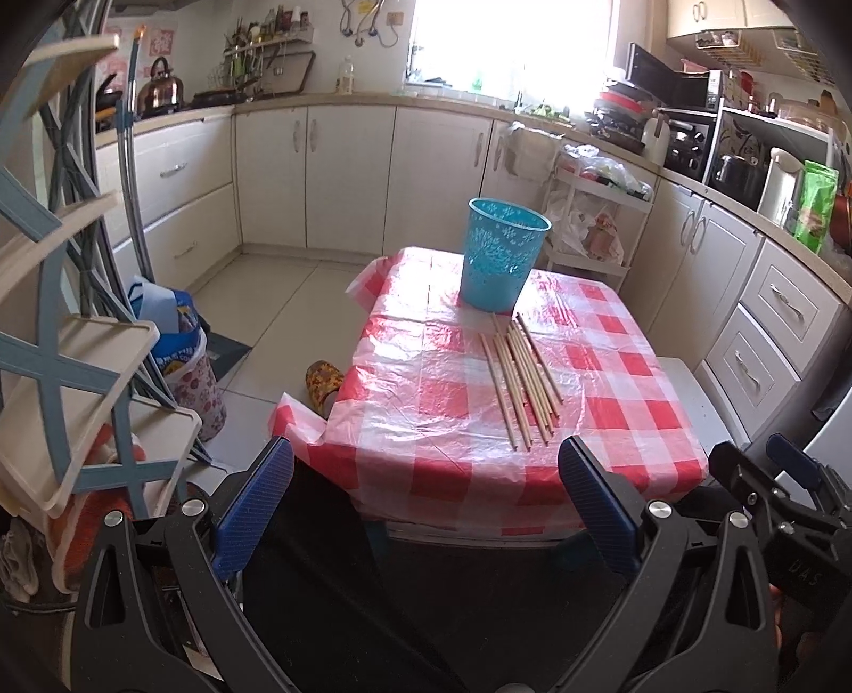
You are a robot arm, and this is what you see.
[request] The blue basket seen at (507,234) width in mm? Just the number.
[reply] 106
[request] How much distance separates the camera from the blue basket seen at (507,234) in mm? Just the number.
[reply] 431
